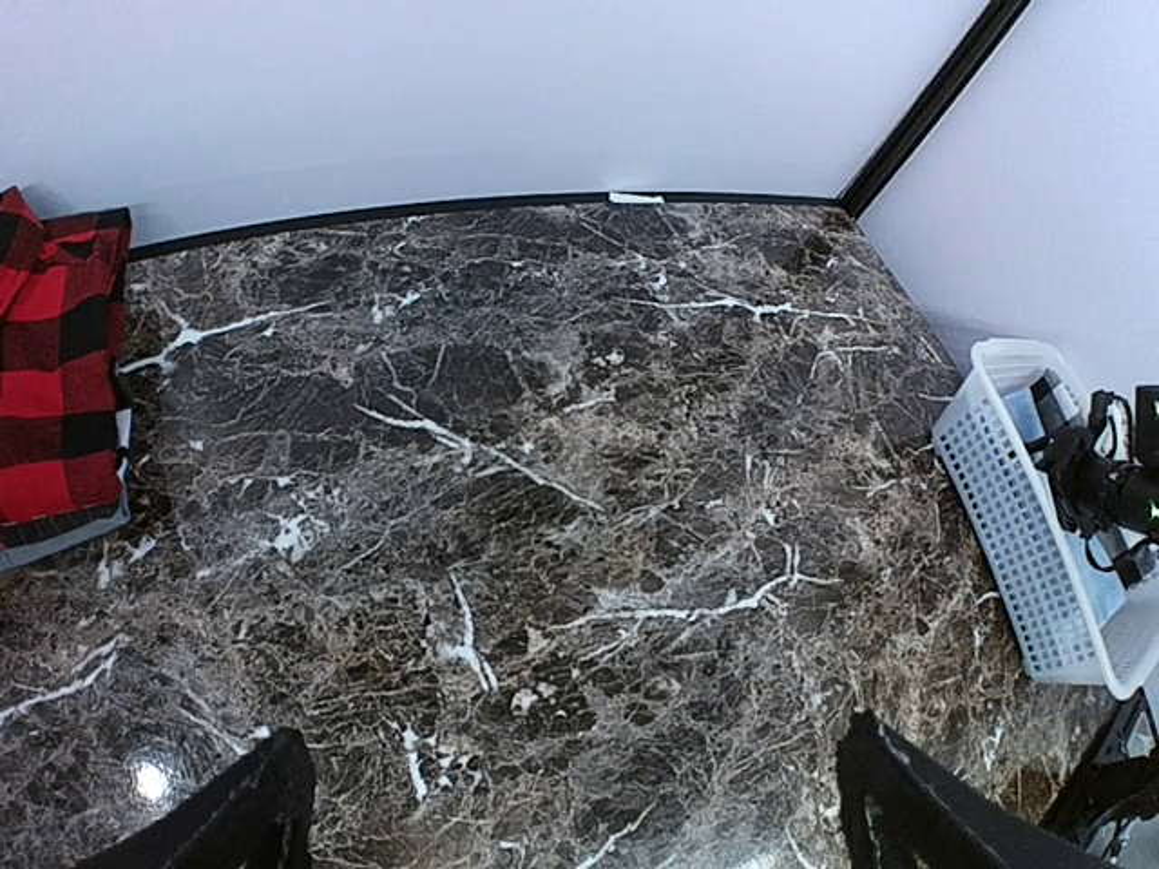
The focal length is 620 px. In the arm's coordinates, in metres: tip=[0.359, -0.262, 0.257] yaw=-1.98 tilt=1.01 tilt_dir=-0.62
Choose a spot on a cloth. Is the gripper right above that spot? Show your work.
Cloth: at (62, 267)
Going straight down, the gripper lands at: (429, 774)
Gap right in the image ≈ -0.264 m
Gap up in the image ≈ 0.233 m
Image right, in the arm's axes = (cos(yaw), sin(yaw)) = (cos(-1.98), sin(-1.98)) = (-0.398, -0.917)
Image up, in the arm's axes = (-sin(yaw), cos(yaw)) = (0.917, -0.398)
Move = gap right × image right + gap up × image up = -0.264 × (-0.398, -0.917) + 0.233 × (0.917, -0.398) = (0.319, 0.149) m
Target = tip + move = (0.359, -0.262) + (0.319, 0.149) = (0.678, -0.113) m
Distance to move = √(0.319² + 0.149²) = 0.352 m
Lined up (within 0.02 m)? 0.352 ≥ 0.02, so no
